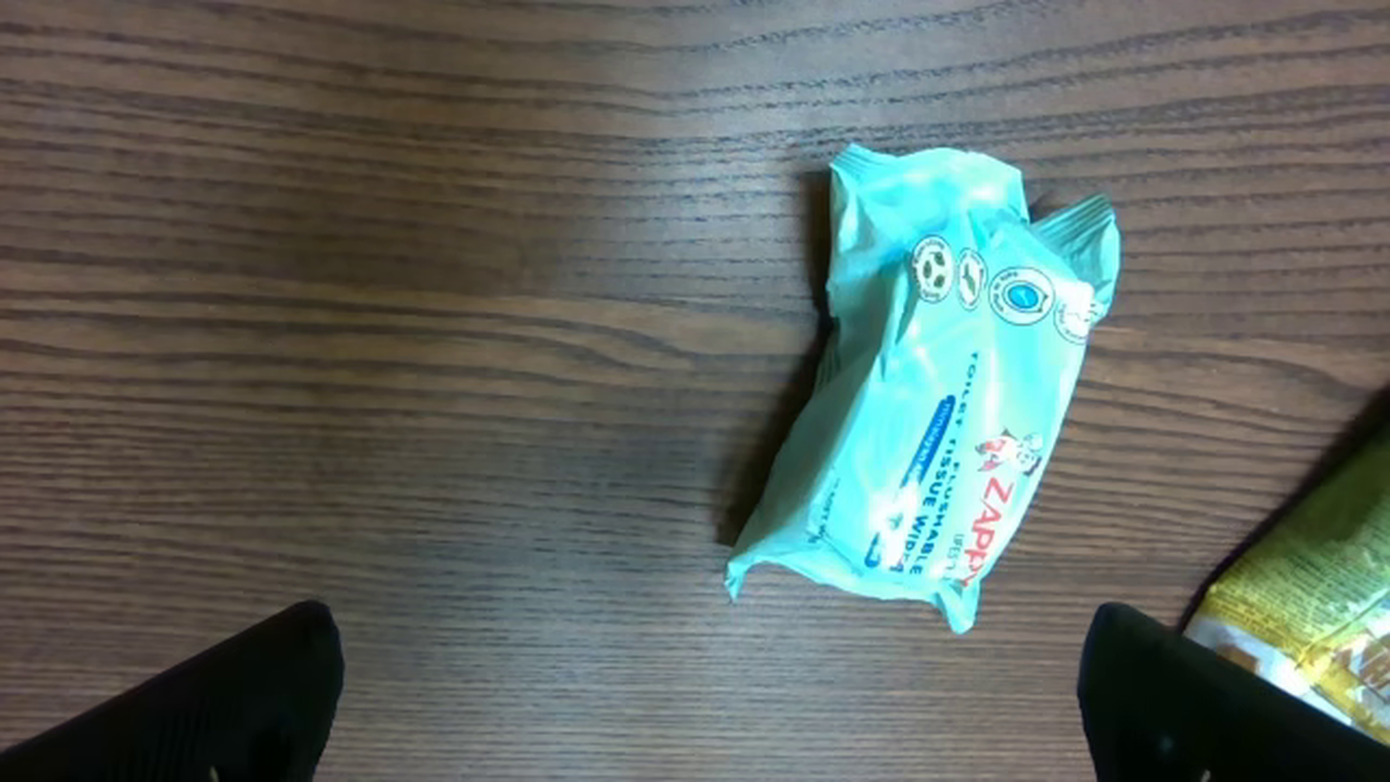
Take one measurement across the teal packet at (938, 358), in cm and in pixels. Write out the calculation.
Physical size ≈ 11.4 cm
Opposite edges: (877, 595), (991, 158)
Apparent size = √((991 − 877)² + (595 − 158)²) = 452 px
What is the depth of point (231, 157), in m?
0.167
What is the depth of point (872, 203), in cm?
16.2
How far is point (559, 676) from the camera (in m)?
0.218
